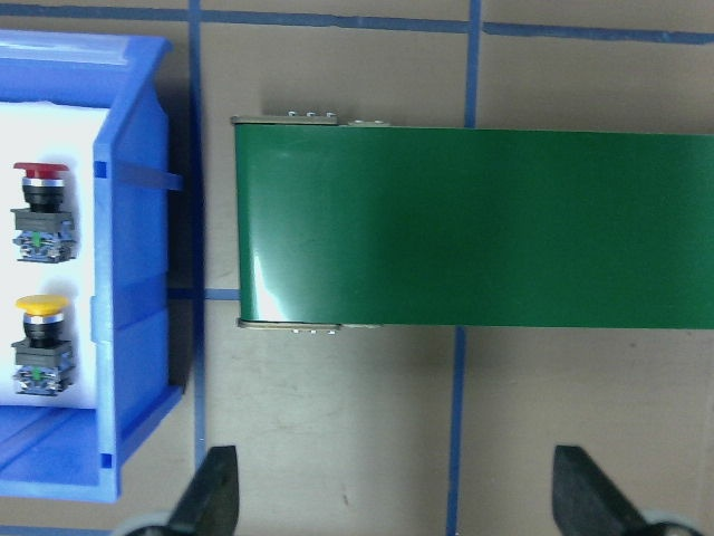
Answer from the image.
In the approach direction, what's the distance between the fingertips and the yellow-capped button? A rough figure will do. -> 25 centimeters.
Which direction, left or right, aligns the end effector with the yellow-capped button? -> Left.
